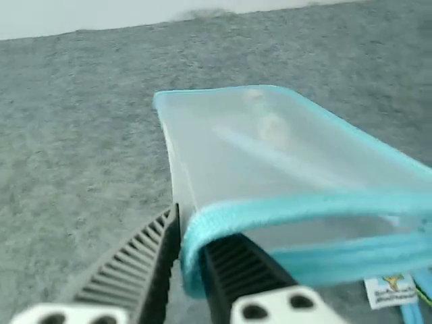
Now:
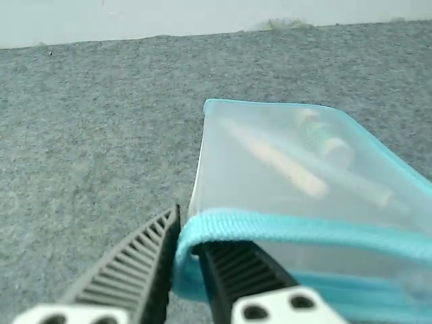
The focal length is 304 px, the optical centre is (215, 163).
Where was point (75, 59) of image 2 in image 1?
out of view
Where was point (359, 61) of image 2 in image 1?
[279, 46]
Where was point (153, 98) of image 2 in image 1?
[75, 97]
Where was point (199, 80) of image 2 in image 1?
[123, 75]
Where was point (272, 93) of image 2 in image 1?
[197, 83]
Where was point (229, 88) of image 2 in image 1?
[155, 81]
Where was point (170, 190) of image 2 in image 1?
[98, 192]
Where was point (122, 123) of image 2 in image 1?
[43, 127]
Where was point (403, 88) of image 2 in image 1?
[318, 70]
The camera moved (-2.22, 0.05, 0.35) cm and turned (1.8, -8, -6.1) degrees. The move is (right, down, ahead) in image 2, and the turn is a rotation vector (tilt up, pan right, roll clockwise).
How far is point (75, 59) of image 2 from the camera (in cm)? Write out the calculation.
Same point in image 1: out of view, so can't triangulate
Depth by eye ≈ 35.5 cm
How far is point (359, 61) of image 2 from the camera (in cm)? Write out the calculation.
Same point in image 1: (279, 46)
Lens distortion: small
Corrected for the turn = (279, 46) rotated by (-1.8, 8, 6.1) degrees = (336, 62)
Parallax in x = 336 - 359 = -23 px
Pixels from centre = 336 - 215 = 121 px
Depth = (focal length × move right - pixels from centre × move ahead) / parallax = (304 × (-2.22) - 121 × 0.35) / (-23) = (-674.88 - 42.35) / (-23) = -717.23 / (-23) = 31.2 cm
